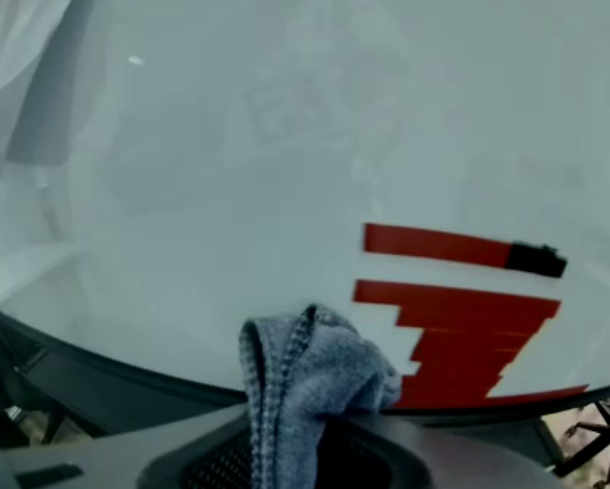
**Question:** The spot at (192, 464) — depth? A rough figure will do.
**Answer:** Around 4 cm

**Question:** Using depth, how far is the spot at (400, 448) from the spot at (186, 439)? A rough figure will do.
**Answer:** Around 7 cm

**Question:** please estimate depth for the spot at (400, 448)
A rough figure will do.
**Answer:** Around 5 cm

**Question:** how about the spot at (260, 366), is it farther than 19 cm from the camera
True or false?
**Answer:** False

